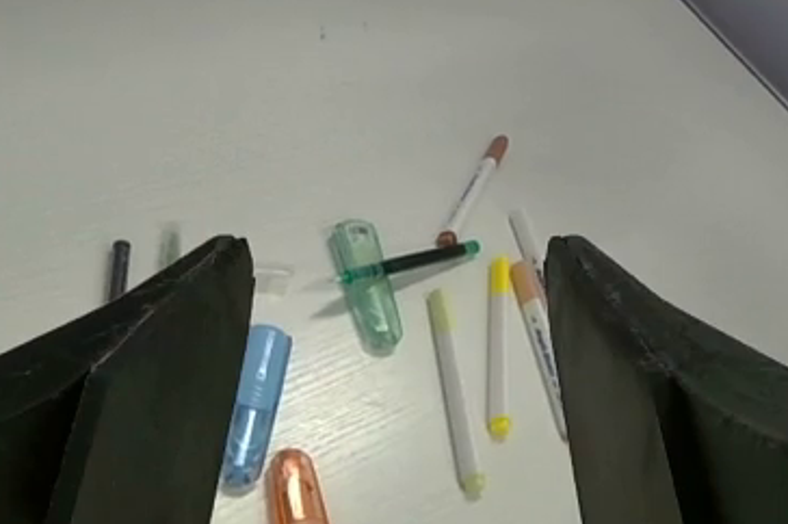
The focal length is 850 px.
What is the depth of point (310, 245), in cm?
51.1
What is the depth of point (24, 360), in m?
0.09
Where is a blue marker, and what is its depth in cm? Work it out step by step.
Position in the image: (271, 345)
Endpoints: (241, 488), (272, 327)
Apparent size = √((272 − 241)² + (488 − 327)²) = 164 px
Physical size ≈ 8.3 cm
Depth = focal length × physical size / apparent size = 850 × 8.3 / 164 = 43.0 cm
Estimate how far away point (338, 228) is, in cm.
51.7
